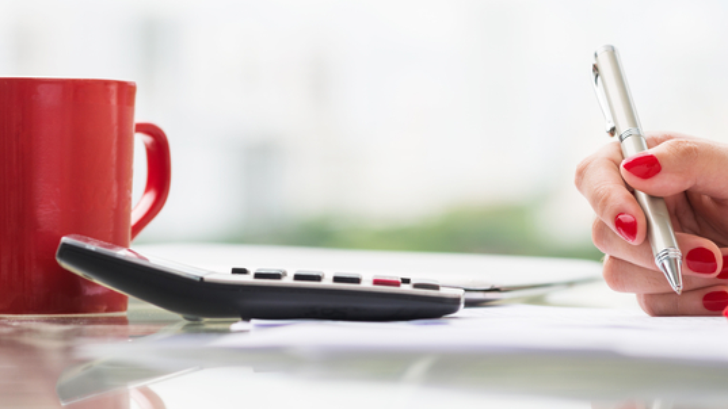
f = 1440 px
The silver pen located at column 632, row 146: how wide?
0.4 inches.
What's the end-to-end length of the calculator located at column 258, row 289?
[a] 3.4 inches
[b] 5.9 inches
b
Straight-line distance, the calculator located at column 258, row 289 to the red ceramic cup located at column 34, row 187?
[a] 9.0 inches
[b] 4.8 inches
b
